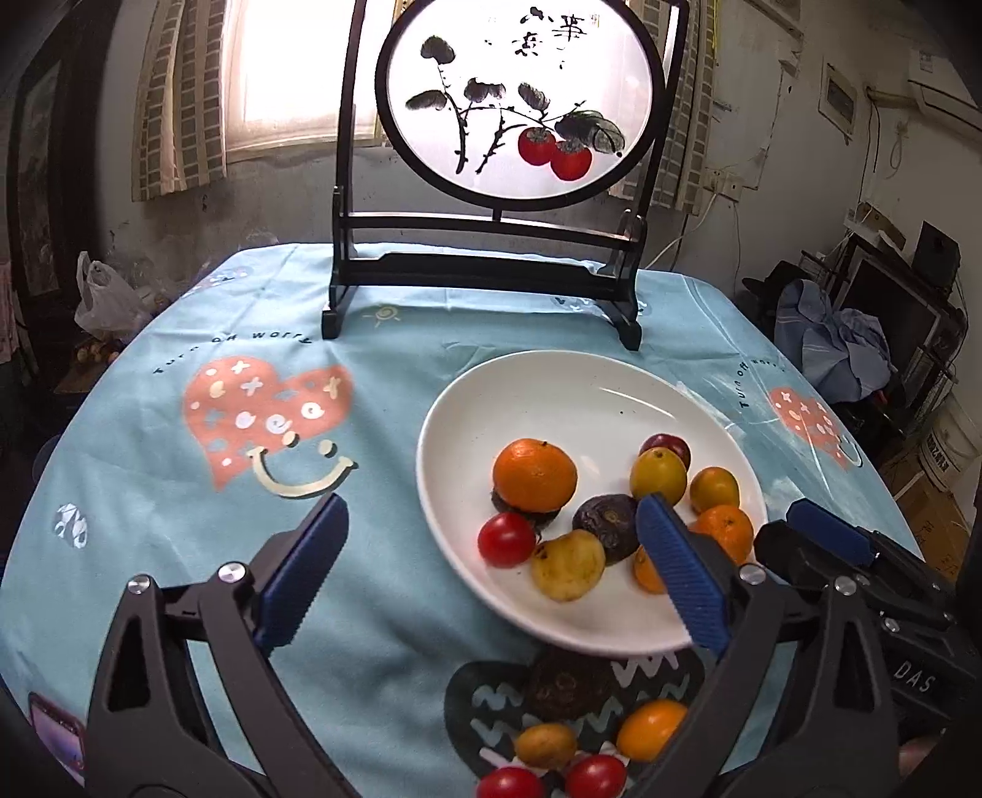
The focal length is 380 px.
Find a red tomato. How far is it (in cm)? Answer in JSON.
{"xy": [506, 541], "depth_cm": 18.5}
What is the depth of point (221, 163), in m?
0.672
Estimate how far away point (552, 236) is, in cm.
40.3
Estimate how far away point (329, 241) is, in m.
0.942
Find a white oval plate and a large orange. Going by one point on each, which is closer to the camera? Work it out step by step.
White oval plate: at (595, 406), depth ≈ 32.1 cm
Large orange: at (533, 475), depth ≈ 18.3 cm
Comparison: 18.3 < 32.1
Closer to the camera: large orange
